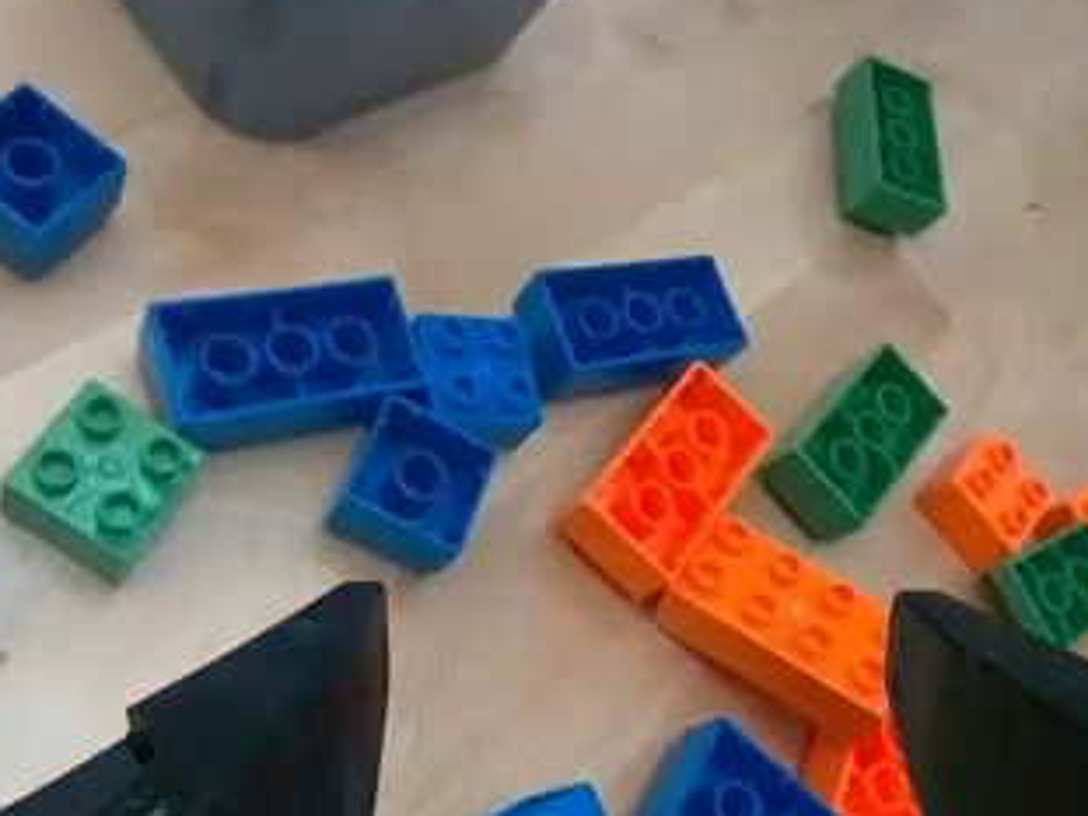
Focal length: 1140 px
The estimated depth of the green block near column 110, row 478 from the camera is 25.3 cm.
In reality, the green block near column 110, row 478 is 3.2 cm wide.
